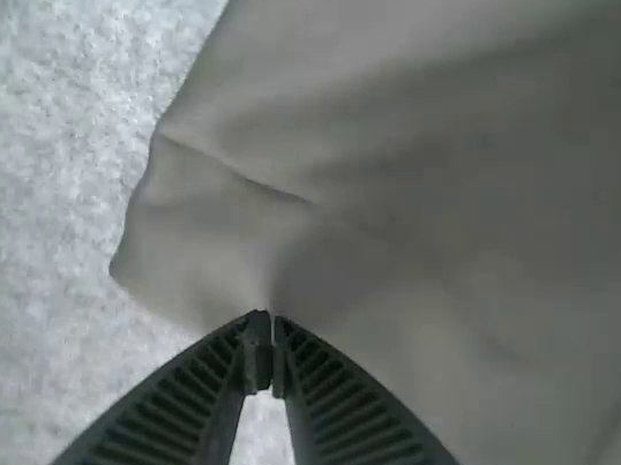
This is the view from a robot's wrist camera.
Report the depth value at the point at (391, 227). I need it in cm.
15.5 cm
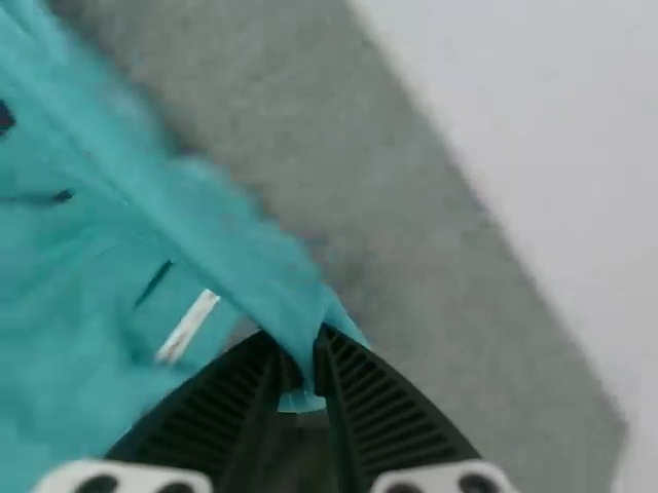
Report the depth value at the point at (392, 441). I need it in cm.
8.5 cm
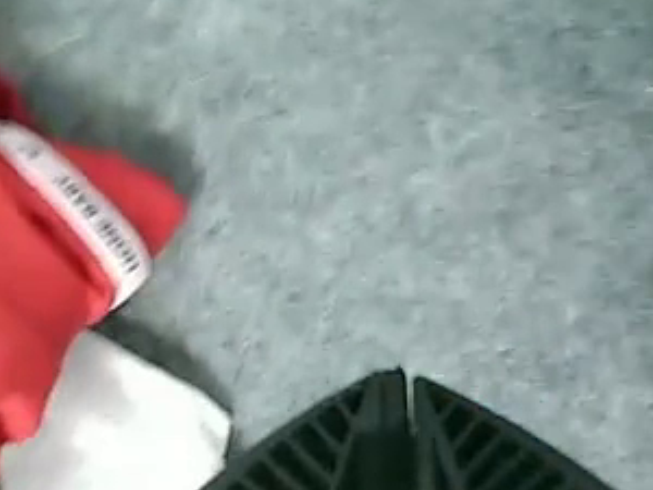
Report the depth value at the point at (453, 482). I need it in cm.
10.6 cm
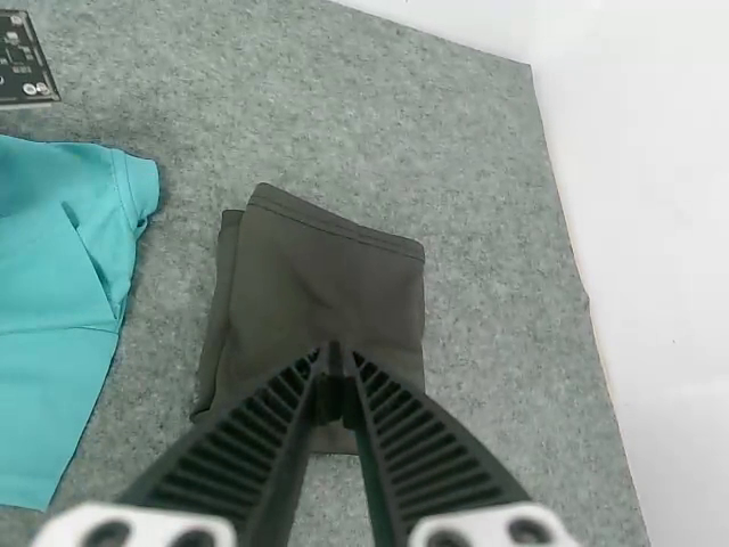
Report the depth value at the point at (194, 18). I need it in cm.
43.1 cm
